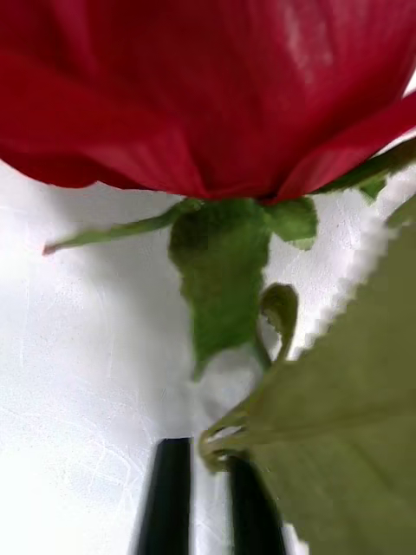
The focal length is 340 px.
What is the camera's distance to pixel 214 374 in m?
0.098

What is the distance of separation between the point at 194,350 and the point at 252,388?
0.065 feet

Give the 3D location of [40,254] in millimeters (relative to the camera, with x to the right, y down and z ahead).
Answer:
(-43, -6, 90)

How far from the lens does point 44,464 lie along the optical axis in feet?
0.361

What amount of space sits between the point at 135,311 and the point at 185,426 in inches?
1.56

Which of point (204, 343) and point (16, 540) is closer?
point (204, 343)

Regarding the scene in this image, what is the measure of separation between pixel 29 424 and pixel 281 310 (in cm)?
8.5

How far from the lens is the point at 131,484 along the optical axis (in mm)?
111

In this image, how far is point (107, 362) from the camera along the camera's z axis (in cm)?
9.9

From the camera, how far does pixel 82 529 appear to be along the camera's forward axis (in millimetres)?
118

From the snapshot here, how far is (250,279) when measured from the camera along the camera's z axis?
86 mm

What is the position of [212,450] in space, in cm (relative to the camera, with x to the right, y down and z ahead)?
(0.3, 5.1, 10.1)

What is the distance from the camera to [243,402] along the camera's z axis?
9.8 cm

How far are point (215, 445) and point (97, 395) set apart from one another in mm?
38

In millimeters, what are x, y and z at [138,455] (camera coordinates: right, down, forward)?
(-21, 56, 108)

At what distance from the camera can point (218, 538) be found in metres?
0.117

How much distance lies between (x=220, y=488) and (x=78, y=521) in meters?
0.053

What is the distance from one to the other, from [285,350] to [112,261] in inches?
2.08

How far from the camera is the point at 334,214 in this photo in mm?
84

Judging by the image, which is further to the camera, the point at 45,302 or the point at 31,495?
the point at 31,495
